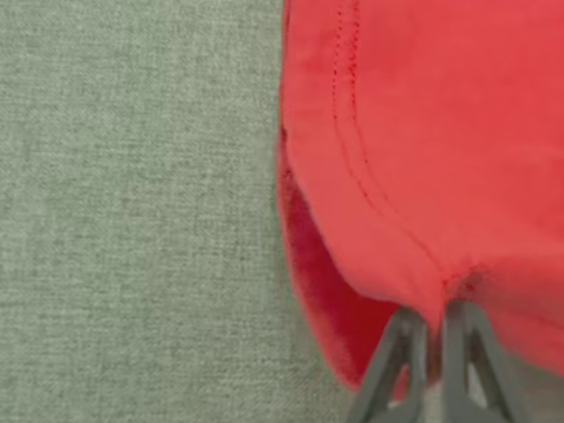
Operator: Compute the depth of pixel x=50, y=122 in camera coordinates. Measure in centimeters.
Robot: Around 17.8cm.
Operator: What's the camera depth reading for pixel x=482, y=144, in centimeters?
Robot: The camera is 17.0cm from pixel x=482, y=144.
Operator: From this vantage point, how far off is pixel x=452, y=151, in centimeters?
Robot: Maybe 16.9cm.
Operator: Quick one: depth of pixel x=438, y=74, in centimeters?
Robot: The camera is 18.0cm from pixel x=438, y=74.
